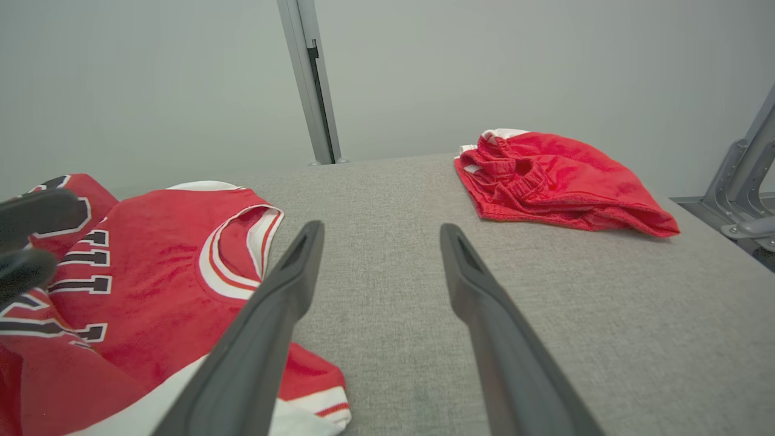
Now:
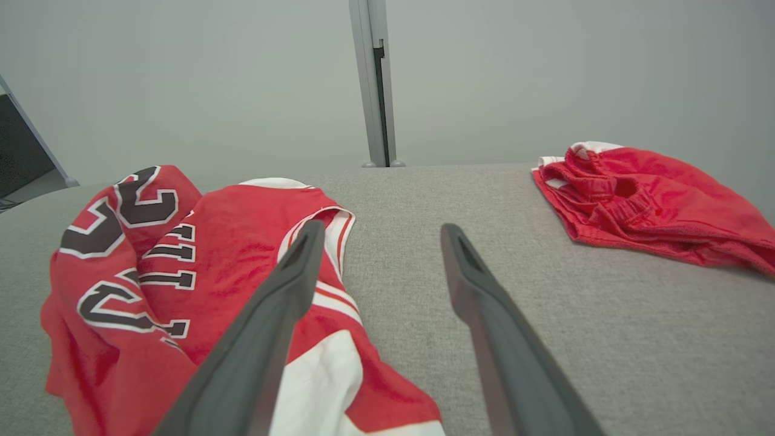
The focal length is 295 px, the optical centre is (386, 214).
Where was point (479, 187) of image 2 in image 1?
[405, 177]
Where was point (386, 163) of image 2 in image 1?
[332, 162]
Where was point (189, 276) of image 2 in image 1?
[104, 280]
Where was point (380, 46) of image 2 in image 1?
[314, 46]
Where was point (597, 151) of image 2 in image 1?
[505, 137]
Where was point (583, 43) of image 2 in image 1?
[504, 39]
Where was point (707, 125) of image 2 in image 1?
[619, 110]
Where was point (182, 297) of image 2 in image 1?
[97, 301]
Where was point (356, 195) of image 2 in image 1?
[288, 192]
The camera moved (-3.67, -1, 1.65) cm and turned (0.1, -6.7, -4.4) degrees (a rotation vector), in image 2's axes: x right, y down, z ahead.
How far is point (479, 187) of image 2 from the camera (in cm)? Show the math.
In image 1: (405, 177)
Lens distortion: small
Without the rotation = (405, 177) rotated by (-0.1, 6.7, 4.4) degrees = (443, 180)
Disparity in x = 443 - 479 = -36 px
Pixels from centre = 443 - 386 = 57 px
Depth = (focal length * move right - pixels from centre * move ahead) / disparity = (295 * (-3.67) - 57 * 1.65) / (-36) = (-1082.65 - 94.05) / (-36) = -1176.7 / (-36) = 32.7 cm
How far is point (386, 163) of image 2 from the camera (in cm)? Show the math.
In image 1: (332, 162)
Lens distortion: small
Without the rotation = (332, 162) rotated by (-0.1, 6.7, 4.4) degrees = (371, 161)
Disparity in x = 371 - 386 = -15 px
Pixels from centre = 371 - 386 = -15 px
Depth = (focal length * move right - pixels from centre * move ahead) / disparity = (295 * (-3.67) - (-15) * 1.65) / (-15) = (-1082.65 - (-24.75)) / (-15) = -1057.9 / (-15) = 70.5 cm
